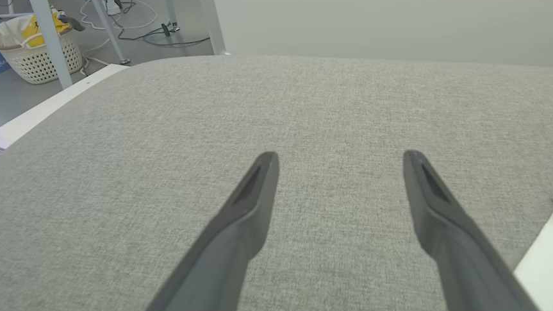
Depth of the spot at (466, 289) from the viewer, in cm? Roughly 5.8 cm.
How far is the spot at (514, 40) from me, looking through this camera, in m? Roughly 0.465 m.
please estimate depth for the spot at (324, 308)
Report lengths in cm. Roughly 14.5 cm.
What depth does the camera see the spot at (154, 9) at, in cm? Roughly 175.6 cm.
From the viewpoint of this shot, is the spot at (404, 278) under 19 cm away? Yes.
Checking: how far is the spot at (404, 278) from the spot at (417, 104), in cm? Roughly 15.4 cm.
